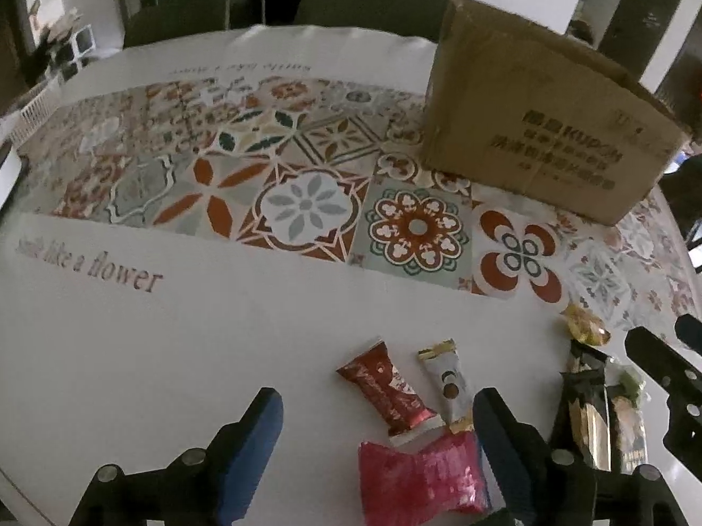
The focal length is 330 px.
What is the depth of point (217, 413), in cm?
17.1
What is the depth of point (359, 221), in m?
0.243
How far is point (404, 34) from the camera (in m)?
0.497
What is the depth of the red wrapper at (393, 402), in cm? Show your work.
Real span ≈ 5.1 cm
Opposite edges: (358, 355), (413, 429)
Span in pixels = √((413 - 358)² + (429 - 355)²) = 92 px
Depth = focal length × real span / span in pixels = 330 × 5.1 / 92 = 18.3 cm
